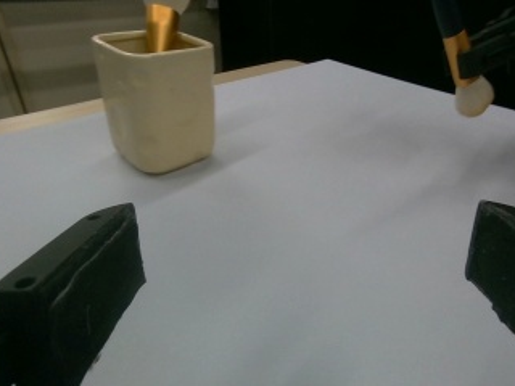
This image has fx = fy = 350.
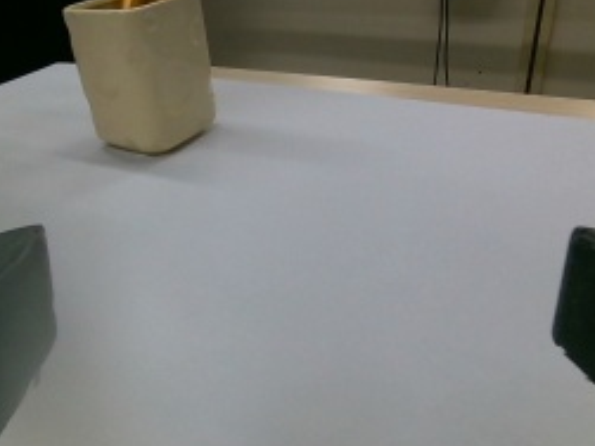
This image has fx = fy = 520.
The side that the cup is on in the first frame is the left.
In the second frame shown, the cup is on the left.
